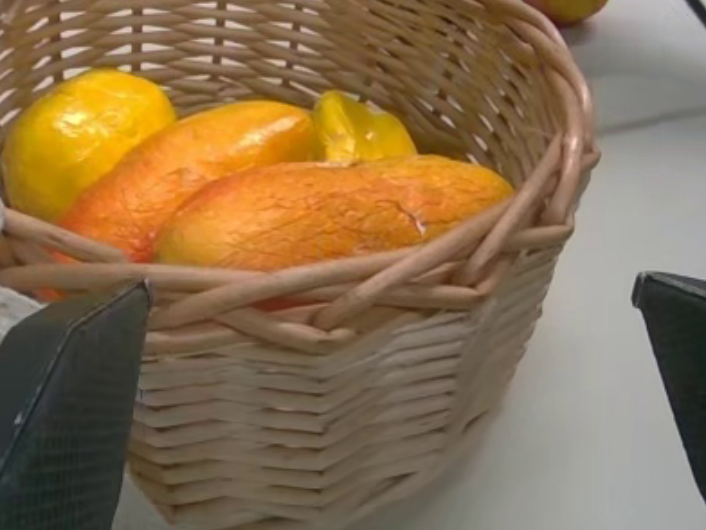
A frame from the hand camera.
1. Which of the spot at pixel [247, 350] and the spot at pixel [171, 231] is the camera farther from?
spot at pixel [171, 231]
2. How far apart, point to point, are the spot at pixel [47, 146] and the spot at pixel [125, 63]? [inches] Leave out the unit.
2.3
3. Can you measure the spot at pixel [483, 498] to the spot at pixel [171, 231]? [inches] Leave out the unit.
4.6
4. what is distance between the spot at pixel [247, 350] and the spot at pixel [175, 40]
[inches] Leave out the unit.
7.1
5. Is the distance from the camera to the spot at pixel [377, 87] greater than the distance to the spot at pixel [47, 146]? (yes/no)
yes
